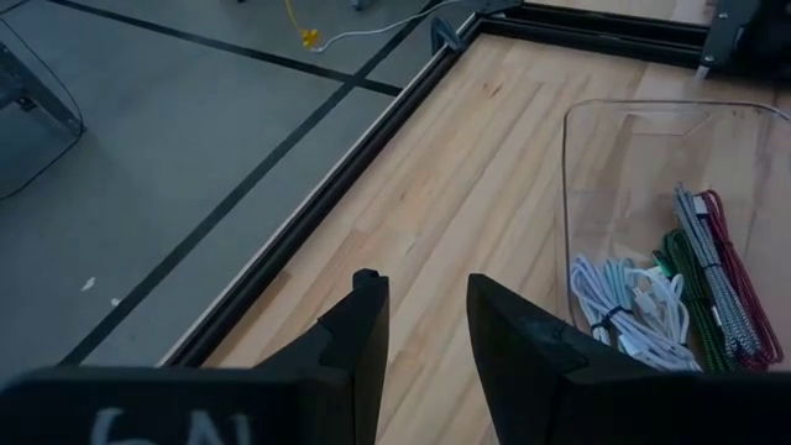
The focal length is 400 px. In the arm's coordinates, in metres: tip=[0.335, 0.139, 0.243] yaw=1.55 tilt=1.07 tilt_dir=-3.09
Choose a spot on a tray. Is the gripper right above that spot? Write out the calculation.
Tray: pixel (581, 136)
Going straight down, the gripper lands: below the picture
Error right in the picture ≈ 0.179 m
Error up in the picture ≈ 0.335 m
Picture right, in the arm's axes = (cos(yaw), sin(yaw)) = (cos(1.55), sin(1.55)) = (0.021, 1.000)
Picture up, in the arm's axes = (-sin(yaw), cos(yaw)) = (-1.000, 0.021)
Move = error right · picture right + error up · picture up = 0.179 · (0.021, 1.000) + 0.335 · (-1.000, 0.021) = (-0.331, 0.186) m
Target = tip + move = (0.335, 0.139) + (-0.331, 0.186) = (0.004, 0.325) m
Distance to move = √((-0.331)² + 0.186²) = 0.380 m
Lined up (within 0.02 m)? 0.380 ≥ 0.02, so no
